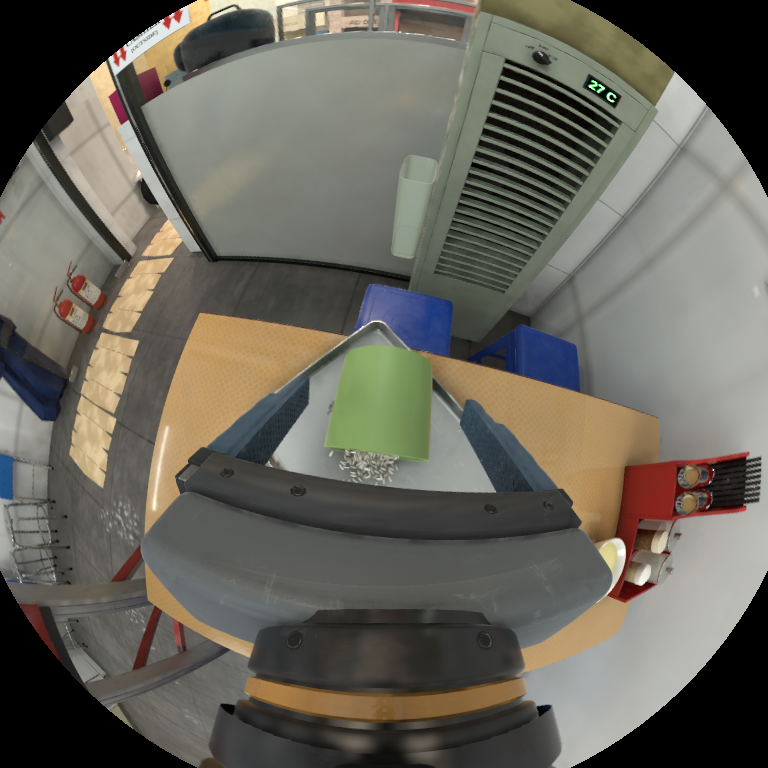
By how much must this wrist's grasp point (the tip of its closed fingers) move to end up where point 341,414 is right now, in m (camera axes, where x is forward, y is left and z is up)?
(0.026, 0.042, -0.013)

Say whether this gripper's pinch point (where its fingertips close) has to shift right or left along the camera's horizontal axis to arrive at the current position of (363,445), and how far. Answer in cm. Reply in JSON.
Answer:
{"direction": "left", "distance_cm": 2.0}

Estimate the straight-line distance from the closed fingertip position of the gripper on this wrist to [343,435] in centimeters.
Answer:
5.1

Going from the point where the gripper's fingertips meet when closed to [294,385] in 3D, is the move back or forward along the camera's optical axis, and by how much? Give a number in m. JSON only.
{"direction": "back", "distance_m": 0.030}

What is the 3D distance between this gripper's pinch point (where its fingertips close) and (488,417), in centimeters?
8.1

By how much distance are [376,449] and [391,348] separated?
9.6cm

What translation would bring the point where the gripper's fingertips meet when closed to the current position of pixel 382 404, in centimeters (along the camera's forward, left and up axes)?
(1.6, 0.4, -0.3)

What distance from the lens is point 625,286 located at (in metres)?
0.554

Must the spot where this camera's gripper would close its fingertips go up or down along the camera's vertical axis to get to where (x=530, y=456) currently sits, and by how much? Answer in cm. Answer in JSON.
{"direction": "down", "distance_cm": 2.5}

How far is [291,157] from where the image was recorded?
64.4cm

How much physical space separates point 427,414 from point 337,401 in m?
0.089

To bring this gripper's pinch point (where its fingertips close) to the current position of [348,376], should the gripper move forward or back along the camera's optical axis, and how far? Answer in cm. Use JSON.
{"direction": "forward", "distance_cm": 4.1}

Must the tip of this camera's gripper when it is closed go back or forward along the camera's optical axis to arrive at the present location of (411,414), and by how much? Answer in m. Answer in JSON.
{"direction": "forward", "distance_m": 0.021}

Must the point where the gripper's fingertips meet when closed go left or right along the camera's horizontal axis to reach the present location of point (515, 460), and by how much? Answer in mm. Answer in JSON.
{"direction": "right", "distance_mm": 66}

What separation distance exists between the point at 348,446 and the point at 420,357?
0.111 meters

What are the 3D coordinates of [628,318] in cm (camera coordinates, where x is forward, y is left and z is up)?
(54.9, -79.6, 21.3)

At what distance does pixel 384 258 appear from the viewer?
45.08 inches

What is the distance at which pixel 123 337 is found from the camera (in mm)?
1068

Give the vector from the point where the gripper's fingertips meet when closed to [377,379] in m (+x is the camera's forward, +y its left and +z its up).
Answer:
(0.025, 0.008, 0.019)

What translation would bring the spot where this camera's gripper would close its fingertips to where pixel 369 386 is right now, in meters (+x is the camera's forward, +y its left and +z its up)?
(0.024, 0.016, 0.012)
